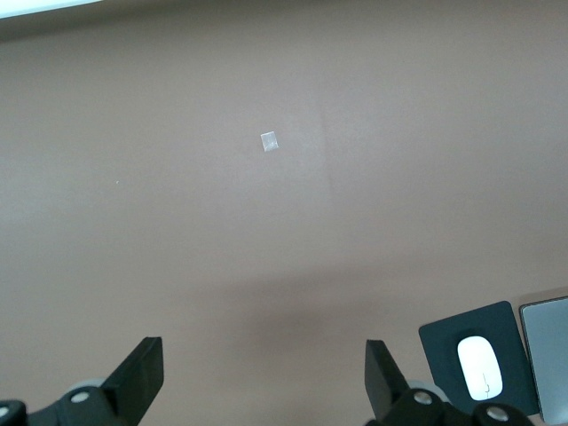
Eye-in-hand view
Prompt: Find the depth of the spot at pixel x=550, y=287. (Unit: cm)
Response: 57.6 cm

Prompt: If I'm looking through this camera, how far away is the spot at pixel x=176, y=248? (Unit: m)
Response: 0.607 m

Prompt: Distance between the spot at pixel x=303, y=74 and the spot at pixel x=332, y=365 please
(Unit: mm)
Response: 504 mm

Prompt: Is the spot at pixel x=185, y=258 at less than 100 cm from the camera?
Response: Yes

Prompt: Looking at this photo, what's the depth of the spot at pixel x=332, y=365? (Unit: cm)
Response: 60.4 cm

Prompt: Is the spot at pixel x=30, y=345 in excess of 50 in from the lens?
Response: No

